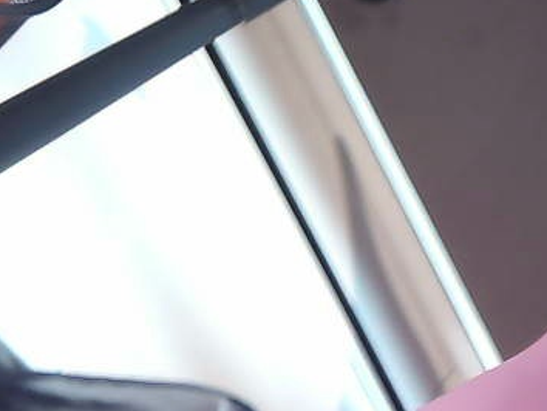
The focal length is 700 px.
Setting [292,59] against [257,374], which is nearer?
[257,374]

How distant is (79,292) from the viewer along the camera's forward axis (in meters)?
0.384

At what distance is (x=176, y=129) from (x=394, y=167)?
8.69 inches

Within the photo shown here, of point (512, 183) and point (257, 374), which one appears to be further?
point (512, 183)

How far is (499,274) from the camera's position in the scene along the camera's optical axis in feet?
1.889

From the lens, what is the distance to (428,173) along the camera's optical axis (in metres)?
0.590

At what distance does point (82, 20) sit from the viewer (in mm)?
453

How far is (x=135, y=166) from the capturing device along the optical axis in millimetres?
439

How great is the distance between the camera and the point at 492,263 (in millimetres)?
577

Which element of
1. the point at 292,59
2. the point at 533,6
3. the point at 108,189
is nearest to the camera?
the point at 108,189

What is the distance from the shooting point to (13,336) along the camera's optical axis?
35.3cm

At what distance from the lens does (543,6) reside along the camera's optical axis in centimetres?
48.6

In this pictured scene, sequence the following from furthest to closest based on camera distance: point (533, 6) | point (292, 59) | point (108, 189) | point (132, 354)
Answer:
1. point (292, 59)
2. point (533, 6)
3. point (108, 189)
4. point (132, 354)

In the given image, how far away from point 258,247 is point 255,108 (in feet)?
0.372

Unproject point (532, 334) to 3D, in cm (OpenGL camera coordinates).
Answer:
(21.9, -10.9, -57.4)

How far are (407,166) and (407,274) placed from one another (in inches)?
3.72

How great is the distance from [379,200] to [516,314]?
15.2 centimetres

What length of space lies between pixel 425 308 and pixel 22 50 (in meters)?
0.363

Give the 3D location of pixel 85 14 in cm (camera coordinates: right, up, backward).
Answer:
(-11.5, 11.8, -45.6)

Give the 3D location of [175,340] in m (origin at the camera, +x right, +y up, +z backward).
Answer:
(-0.056, -0.078, -0.412)

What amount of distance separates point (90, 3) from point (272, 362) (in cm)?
25.4

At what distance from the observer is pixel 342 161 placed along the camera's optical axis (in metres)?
0.582

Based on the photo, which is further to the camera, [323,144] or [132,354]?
[323,144]
